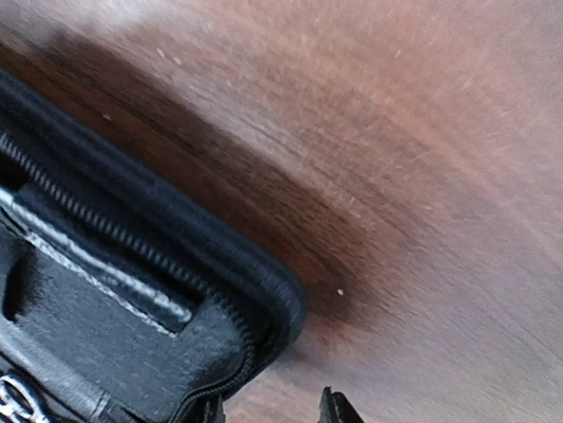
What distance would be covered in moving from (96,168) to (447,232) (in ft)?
0.30

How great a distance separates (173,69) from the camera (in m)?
0.09

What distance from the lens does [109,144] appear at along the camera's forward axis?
0.281ft

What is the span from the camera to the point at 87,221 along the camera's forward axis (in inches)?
3.15

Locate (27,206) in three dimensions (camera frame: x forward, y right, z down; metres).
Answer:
(0.078, -0.067, -0.002)

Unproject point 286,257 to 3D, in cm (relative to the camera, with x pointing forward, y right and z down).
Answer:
(9.5, 0.1, 1.2)

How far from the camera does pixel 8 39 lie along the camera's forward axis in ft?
0.28

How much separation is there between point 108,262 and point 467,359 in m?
0.11

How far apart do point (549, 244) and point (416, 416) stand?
0.239 feet

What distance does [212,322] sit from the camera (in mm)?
91

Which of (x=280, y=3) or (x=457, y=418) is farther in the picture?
(x=457, y=418)

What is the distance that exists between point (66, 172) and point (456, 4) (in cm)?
10.8

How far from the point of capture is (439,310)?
0.10 metres

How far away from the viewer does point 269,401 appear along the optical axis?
0.11m

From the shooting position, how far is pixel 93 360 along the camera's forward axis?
0.11 metres

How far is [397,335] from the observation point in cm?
9.8

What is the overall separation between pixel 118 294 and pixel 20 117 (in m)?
0.06

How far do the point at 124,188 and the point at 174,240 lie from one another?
18 millimetres

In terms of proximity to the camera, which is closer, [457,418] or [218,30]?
[218,30]

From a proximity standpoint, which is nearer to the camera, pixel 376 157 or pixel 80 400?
pixel 376 157

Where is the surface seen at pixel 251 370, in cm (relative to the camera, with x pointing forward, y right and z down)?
(9.5, -0.8, 4.5)
